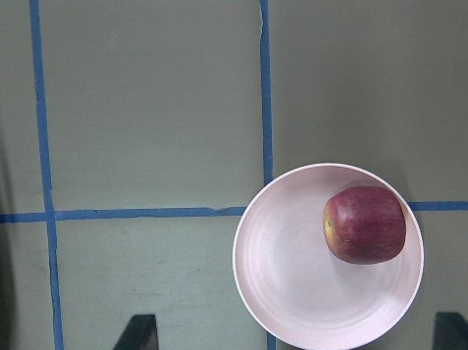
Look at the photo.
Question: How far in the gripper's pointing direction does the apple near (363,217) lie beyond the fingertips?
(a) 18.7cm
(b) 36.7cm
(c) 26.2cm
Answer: c

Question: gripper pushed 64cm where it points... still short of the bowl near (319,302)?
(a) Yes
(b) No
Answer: b

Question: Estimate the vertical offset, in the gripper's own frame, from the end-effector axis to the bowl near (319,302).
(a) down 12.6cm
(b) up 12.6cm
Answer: a

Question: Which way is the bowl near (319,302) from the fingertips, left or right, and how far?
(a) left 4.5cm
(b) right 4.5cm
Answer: b

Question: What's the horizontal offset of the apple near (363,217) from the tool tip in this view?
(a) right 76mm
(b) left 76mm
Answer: a

